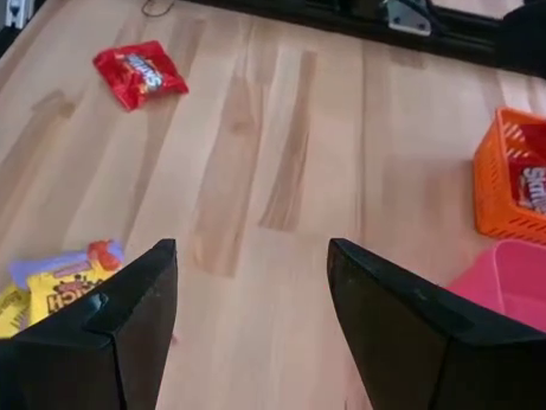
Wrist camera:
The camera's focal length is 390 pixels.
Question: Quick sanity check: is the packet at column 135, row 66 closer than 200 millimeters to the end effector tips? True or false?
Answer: False

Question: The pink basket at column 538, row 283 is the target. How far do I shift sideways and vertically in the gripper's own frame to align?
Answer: Right by 225 millimeters; down by 110 millimeters

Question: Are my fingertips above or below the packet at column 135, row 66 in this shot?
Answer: Below

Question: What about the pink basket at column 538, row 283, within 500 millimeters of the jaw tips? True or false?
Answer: True

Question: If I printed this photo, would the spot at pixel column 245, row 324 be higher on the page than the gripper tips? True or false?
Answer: False

